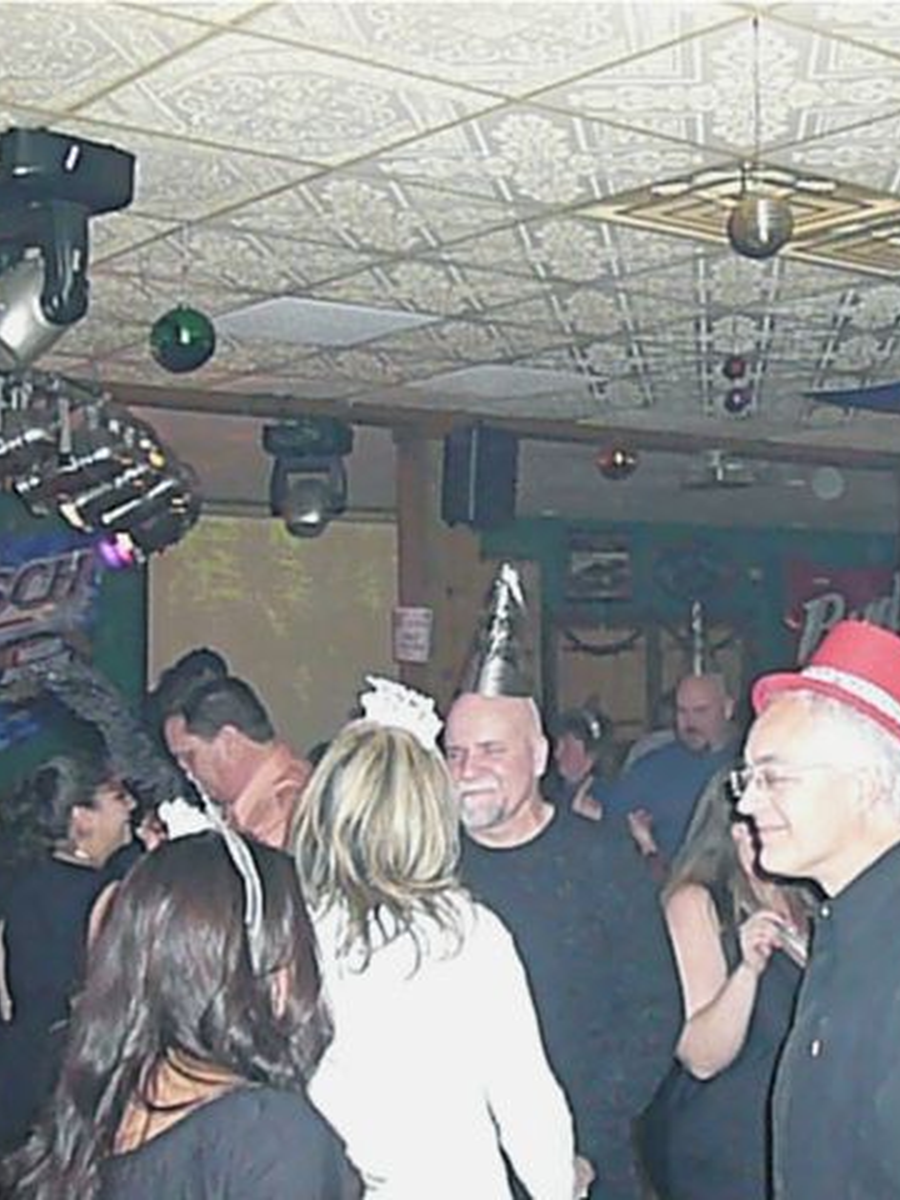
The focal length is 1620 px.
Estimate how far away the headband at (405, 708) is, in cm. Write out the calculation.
Edges: (360, 692), (442, 728)
Real span ~ 11.9 cm
Apparent span = sqrt((442 - 360)**2 + (728 - 692)**2) = 90 px
Distance = focal length * real span / apparent span = 1620 * 11.9 / 90 = 214.2 cm
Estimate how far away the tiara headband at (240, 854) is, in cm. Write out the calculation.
Edges: (157, 808), (262, 971)
Real span ~ 18.9 cm
Apparent span = sqrt((262 - 157)**2 + (971 - 808)**2) = 194 px
Distance = focal length * real span / apparent span = 1620 * 18.9 / 194 = 157.8 cm
